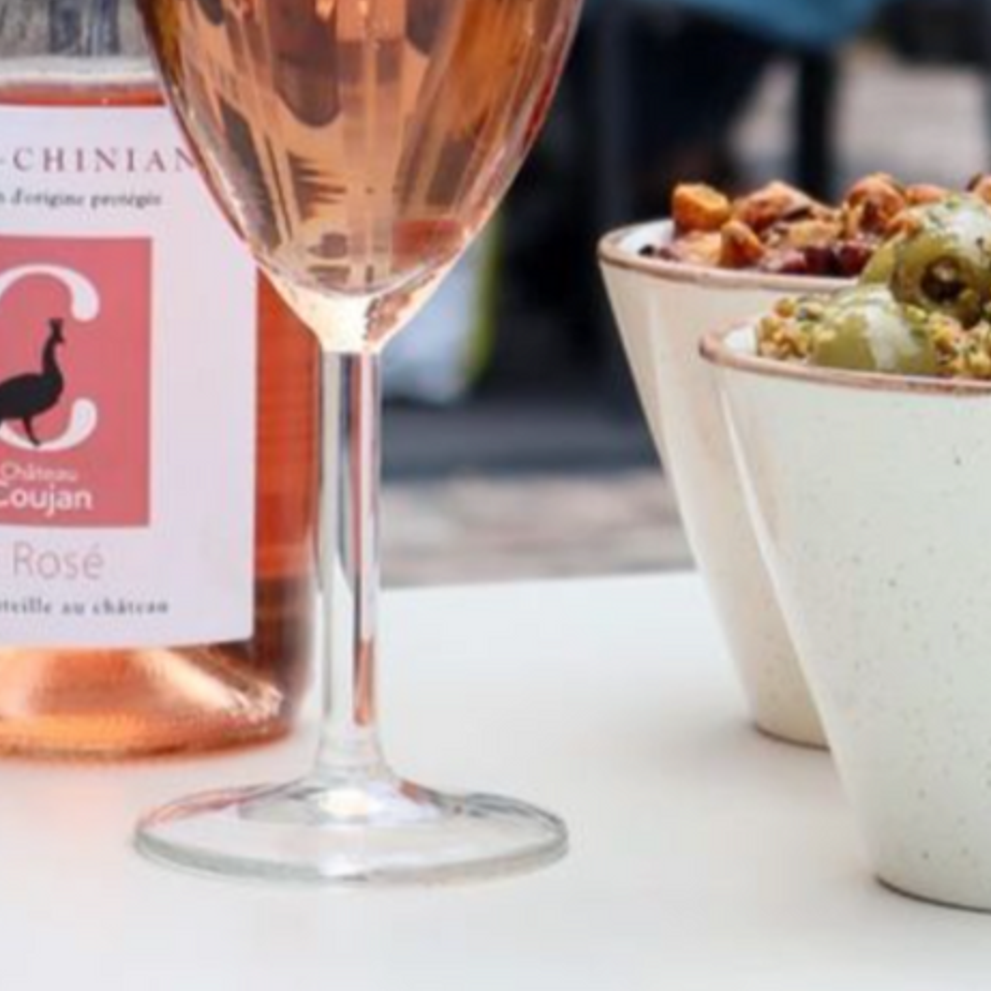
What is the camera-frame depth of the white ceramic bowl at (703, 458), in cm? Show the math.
Edge pixels: (654, 219), (821, 746)
Real size across the view ≈ 9.3 cm
Size in pixels = √((821 − 654)² + (746 − 219)²) = 553 px
Focal length ≈ 7190 px
Depth = focal length × real size / size in pixels = 7190 × 9.3 / 553 = 120.9 cm
